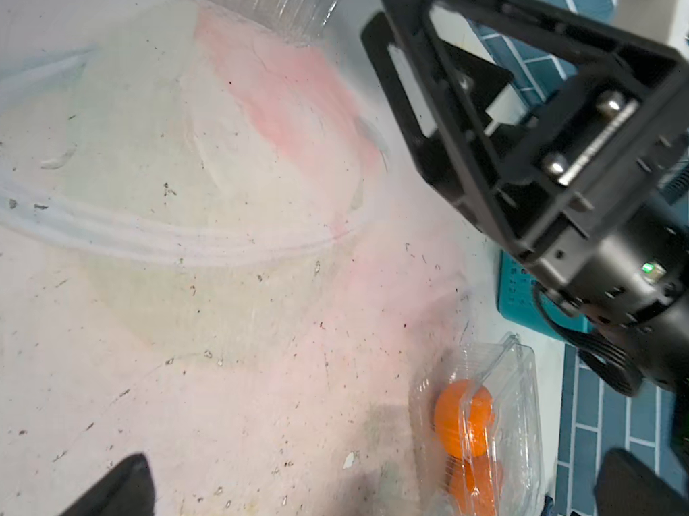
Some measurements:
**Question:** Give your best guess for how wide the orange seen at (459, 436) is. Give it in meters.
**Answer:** Close to 0.051 m.

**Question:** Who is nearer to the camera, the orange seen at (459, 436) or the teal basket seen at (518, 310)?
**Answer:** Closer: the orange

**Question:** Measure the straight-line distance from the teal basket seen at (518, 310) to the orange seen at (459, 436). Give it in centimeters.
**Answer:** Just about 17.1 cm.

